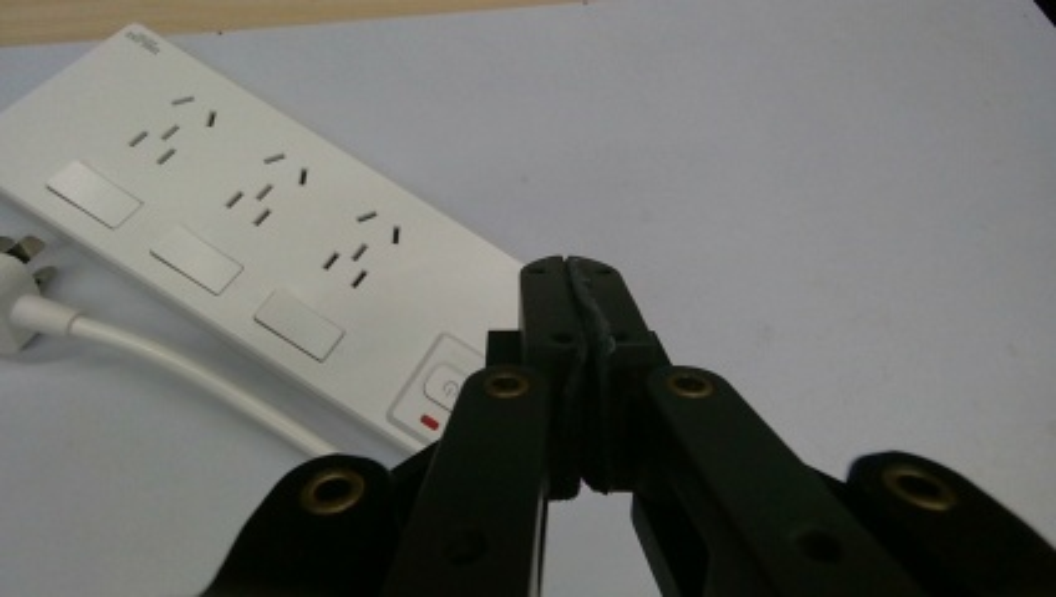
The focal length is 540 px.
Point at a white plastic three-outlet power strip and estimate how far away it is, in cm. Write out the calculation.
Pixel: (155, 162)
Edges: (198, 313), (312, 133)
Apparent span = √((312 − 198)² + (313 − 133)²) = 213 px
True span ≈ 8.5 cm
Distance from the camera = focal length × true span ÷ apparent span = 540 × 8.5 ÷ 213 = 21.5 cm
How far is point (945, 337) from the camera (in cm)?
28.9
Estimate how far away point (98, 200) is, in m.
0.192
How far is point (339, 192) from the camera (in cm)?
21.4
